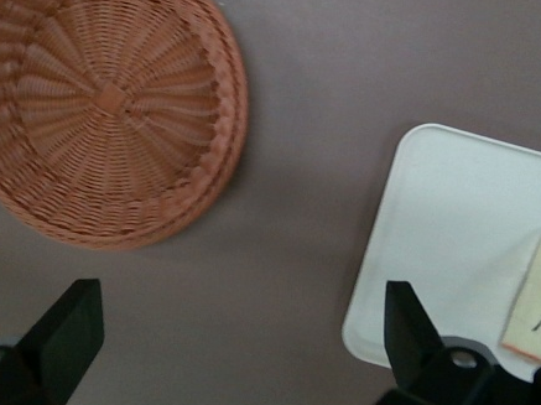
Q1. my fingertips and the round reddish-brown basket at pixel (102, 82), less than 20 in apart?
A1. yes

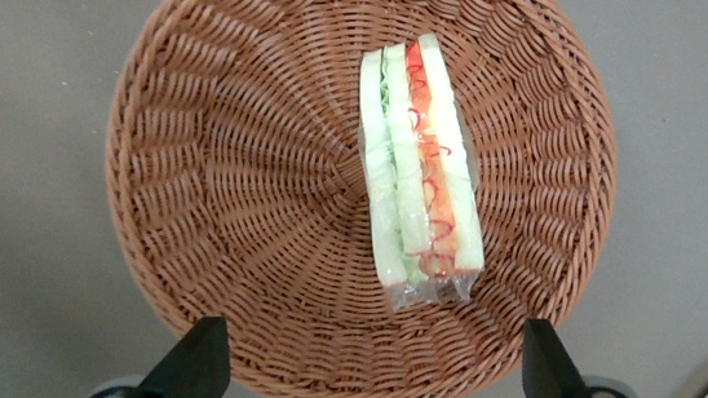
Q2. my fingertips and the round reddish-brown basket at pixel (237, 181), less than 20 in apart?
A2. yes

